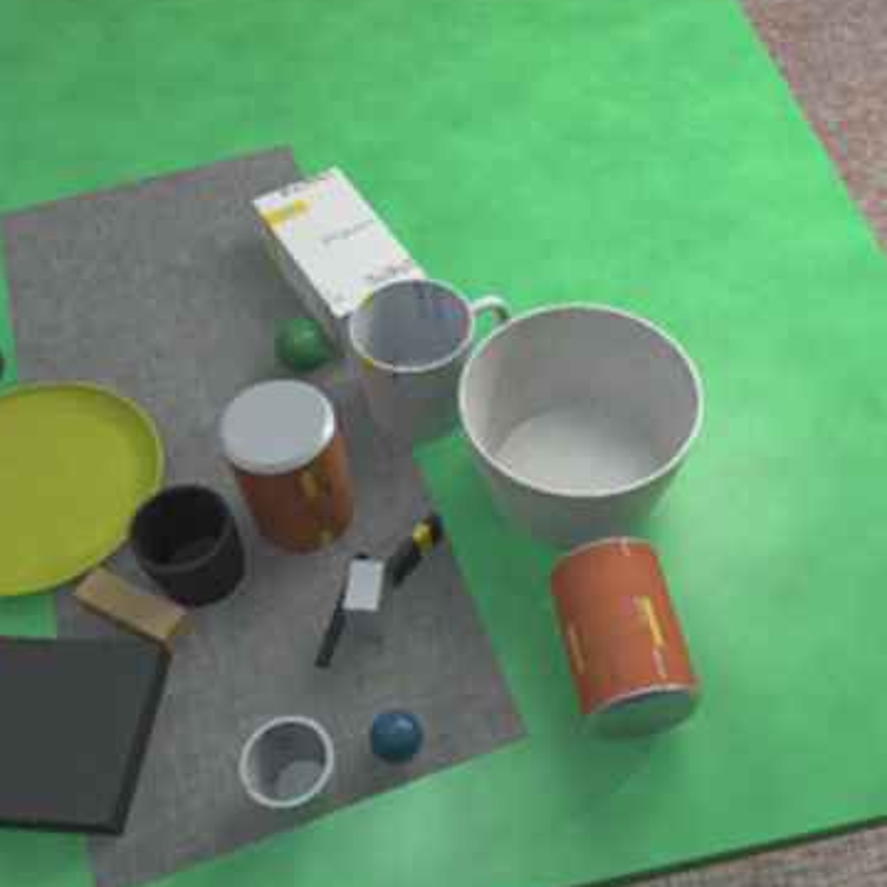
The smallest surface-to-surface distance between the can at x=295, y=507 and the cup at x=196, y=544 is 1 centimetre.
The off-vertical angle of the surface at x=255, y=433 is 90°.
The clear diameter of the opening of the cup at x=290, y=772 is 5 centimetres.
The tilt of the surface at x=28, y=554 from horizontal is 0°.
